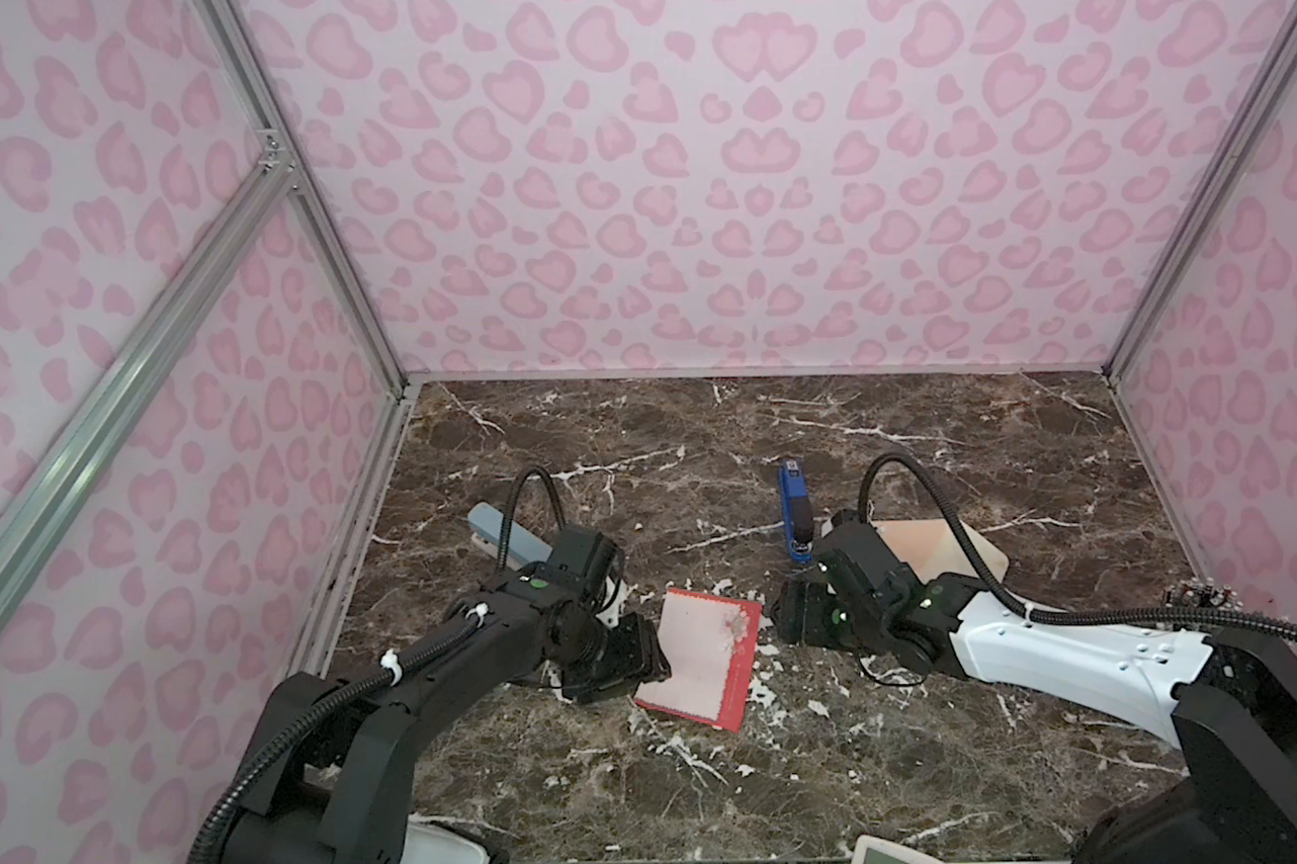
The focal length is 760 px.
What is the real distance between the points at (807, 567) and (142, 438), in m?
0.761
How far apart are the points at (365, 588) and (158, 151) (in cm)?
54.8
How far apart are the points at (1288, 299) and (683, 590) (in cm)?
82.2
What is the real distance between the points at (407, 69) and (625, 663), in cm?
73.6
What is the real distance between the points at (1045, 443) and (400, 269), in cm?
99.5
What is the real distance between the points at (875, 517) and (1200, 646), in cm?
57.6
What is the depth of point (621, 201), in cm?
103.9
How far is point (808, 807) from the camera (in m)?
0.814
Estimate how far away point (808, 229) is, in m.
1.075
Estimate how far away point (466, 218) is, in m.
1.053
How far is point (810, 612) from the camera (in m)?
0.785
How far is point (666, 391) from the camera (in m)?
1.212
